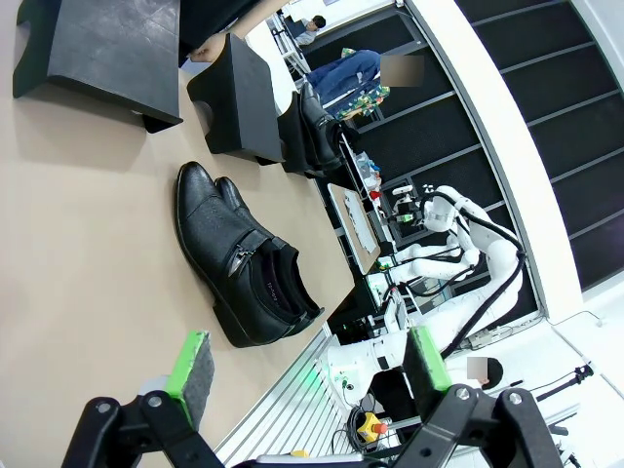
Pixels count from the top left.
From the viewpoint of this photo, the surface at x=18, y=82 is 24.5 centimetres away.
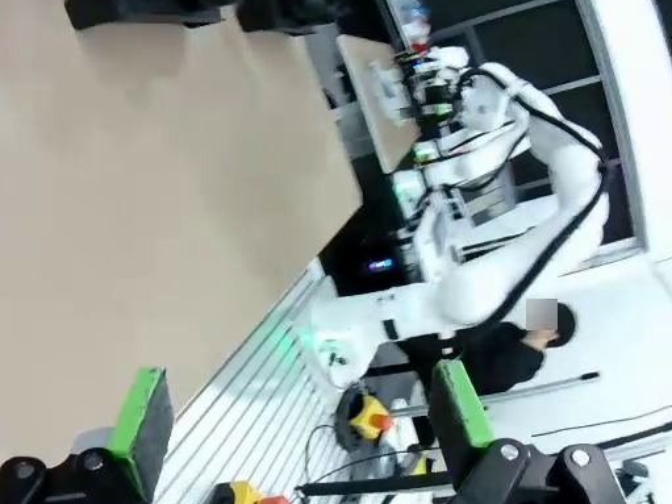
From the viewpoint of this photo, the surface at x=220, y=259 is 60.2 centimetres away.
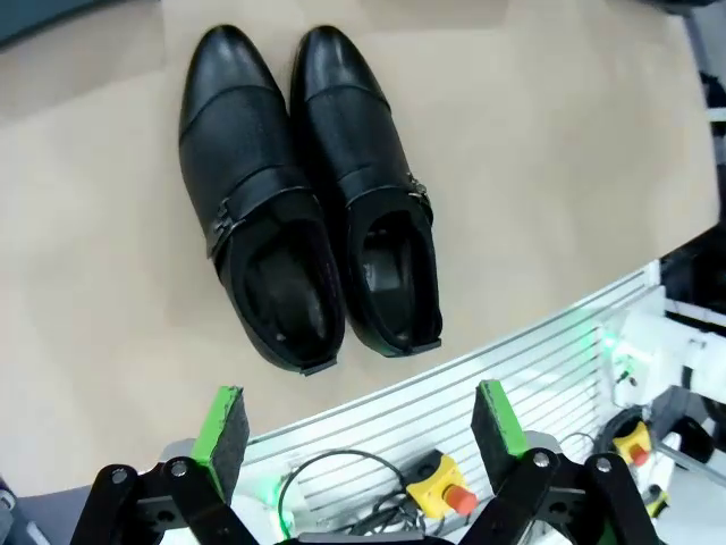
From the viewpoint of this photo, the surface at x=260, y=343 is 26.9 centimetres away.
